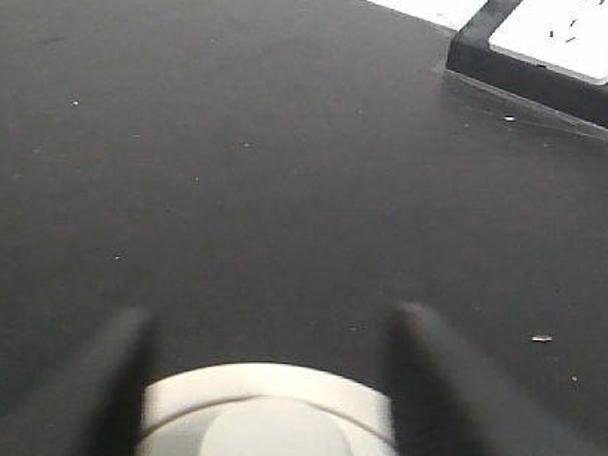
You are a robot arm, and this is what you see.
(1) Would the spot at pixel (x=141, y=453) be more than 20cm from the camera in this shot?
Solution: No
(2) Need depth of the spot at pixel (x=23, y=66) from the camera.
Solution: Somewhere near 48cm.
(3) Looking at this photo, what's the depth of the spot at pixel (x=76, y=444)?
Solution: I'd estimate 8cm.
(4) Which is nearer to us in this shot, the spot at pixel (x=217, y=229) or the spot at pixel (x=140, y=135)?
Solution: The spot at pixel (x=217, y=229), I think.
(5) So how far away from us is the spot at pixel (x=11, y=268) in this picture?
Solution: Somewhere near 30cm.
